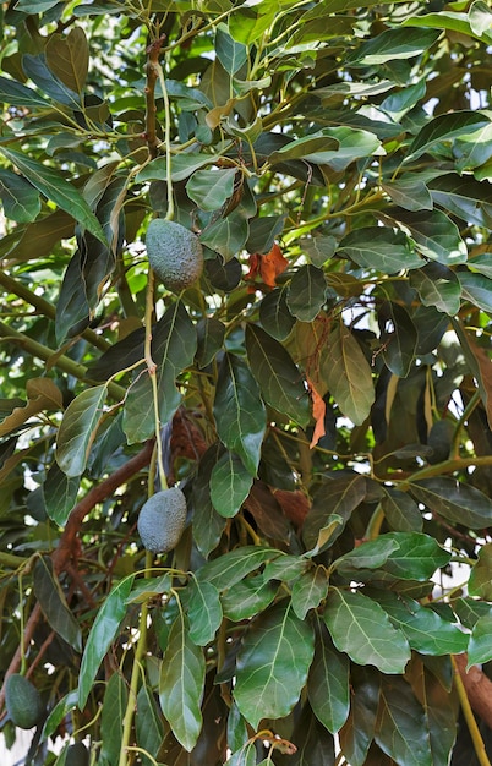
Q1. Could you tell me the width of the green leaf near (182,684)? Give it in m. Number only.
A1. 0.05

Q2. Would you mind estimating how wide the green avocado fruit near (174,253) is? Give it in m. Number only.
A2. 0.06

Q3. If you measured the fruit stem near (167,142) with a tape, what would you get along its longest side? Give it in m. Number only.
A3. 0.18

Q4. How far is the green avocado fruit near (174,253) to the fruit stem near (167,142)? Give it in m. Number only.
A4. 0.13

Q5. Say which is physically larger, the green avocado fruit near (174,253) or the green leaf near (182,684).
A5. green leaf

